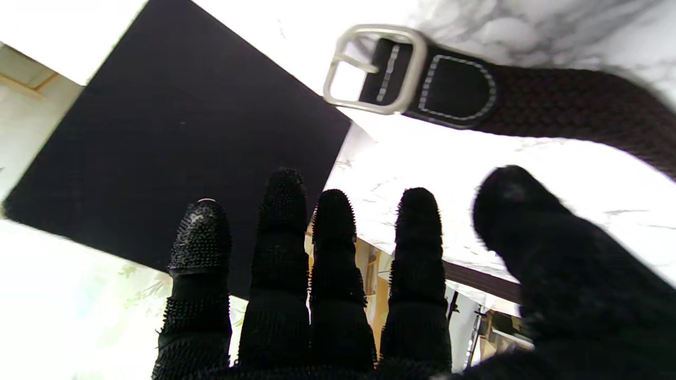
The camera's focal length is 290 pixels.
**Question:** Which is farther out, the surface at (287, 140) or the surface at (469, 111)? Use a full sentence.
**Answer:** When the surface at (287, 140) and the surface at (469, 111) are compared by camera distance, the farther is the surface at (287, 140).

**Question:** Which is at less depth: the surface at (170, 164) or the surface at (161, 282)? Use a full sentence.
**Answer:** Of the surface at (170, 164) and the surface at (161, 282), the one in front from the camera's view is the surface at (170, 164).

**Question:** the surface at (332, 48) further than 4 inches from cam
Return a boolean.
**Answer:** true

